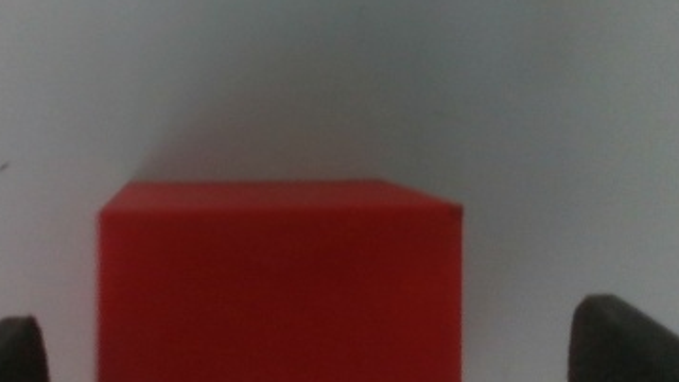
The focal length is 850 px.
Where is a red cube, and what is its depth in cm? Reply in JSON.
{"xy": [278, 331], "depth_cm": 11.9}
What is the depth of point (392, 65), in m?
0.170
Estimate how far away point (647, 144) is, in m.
0.175
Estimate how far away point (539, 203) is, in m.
0.175
